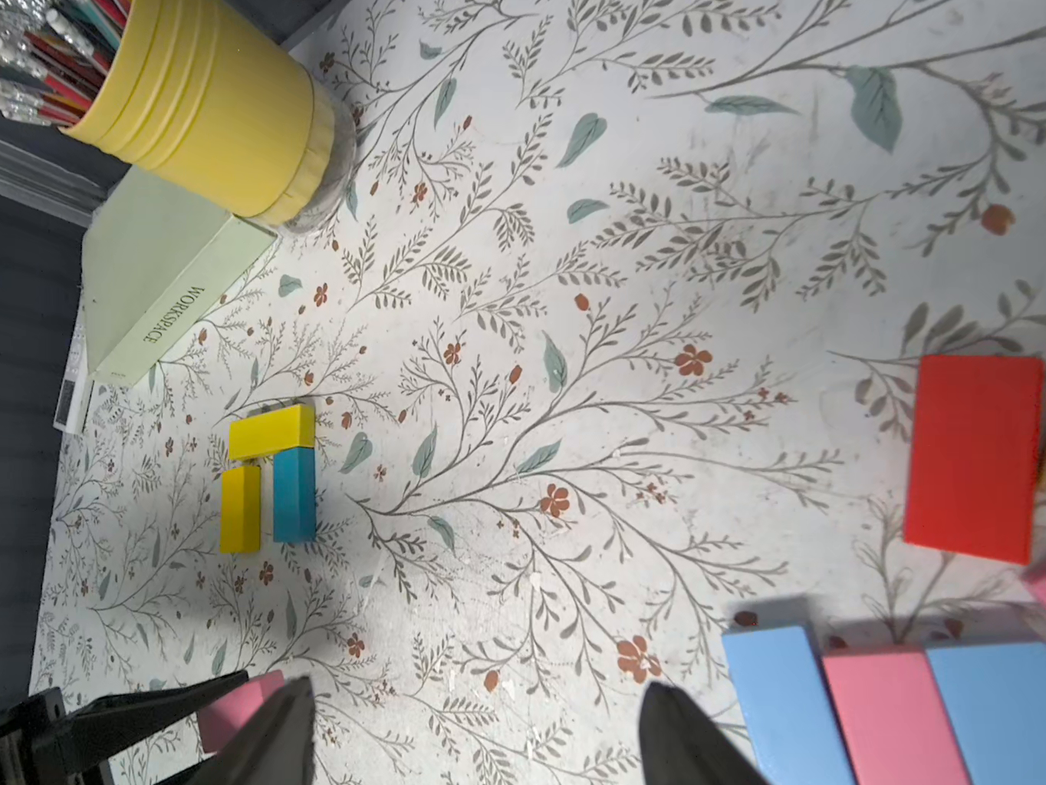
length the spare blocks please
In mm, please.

approx. 60mm

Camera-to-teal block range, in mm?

approx. 358mm

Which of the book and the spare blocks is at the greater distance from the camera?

the book

